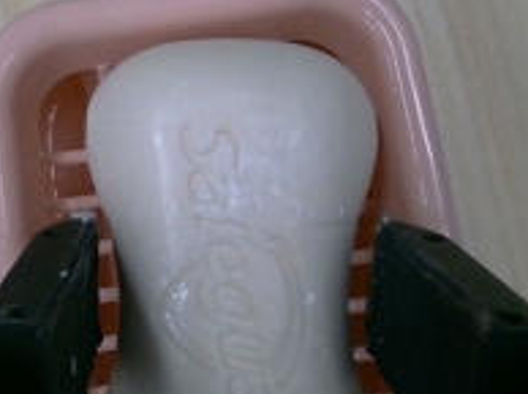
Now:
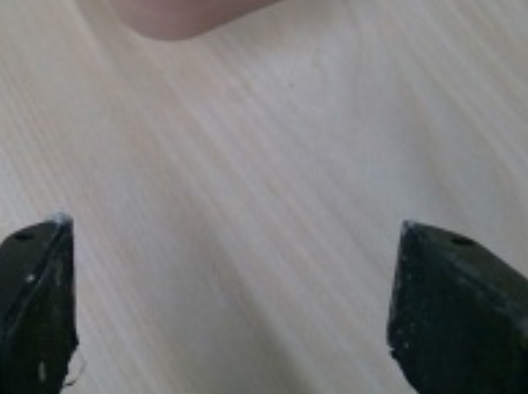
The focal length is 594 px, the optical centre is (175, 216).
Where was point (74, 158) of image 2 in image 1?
out of view
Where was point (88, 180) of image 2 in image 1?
out of view
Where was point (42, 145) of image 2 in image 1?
out of view
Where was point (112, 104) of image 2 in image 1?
out of view
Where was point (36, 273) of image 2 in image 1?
on the gripper
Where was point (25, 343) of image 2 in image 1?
on the gripper
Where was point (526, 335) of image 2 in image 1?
on the gripper
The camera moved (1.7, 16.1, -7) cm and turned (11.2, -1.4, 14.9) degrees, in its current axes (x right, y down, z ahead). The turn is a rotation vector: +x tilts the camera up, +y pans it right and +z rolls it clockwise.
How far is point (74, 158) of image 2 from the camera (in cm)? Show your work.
Same point in image 1: out of view, so can't triangulate
Depth by eye: about 17.6 cm
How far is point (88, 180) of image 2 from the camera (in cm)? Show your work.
Same point in image 1: out of view, so can't triangulate
Depth by eye: about 17.4 cm
